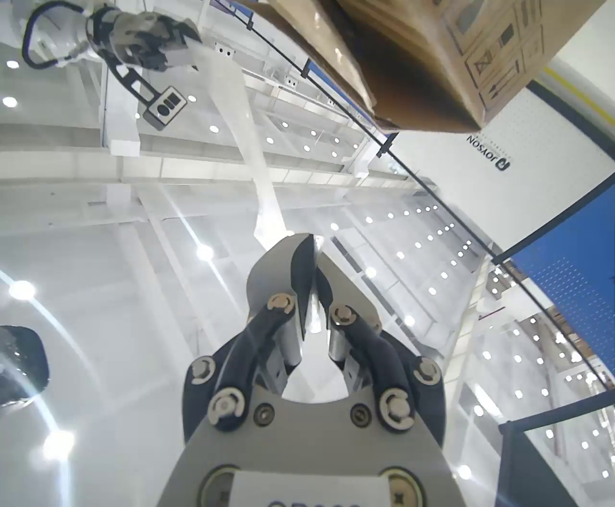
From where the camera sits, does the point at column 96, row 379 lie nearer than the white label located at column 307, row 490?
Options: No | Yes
No
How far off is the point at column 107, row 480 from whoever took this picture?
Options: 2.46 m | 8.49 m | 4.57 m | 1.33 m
2.46 m
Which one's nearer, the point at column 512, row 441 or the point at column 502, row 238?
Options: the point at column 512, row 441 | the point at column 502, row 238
the point at column 512, row 441
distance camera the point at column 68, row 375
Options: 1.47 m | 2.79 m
2.79 m
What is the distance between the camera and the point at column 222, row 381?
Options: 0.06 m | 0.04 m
0.06 m
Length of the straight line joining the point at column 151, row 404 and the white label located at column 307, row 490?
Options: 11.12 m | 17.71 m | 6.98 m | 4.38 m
4.38 m
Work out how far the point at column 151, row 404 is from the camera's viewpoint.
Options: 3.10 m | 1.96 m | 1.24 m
3.10 m
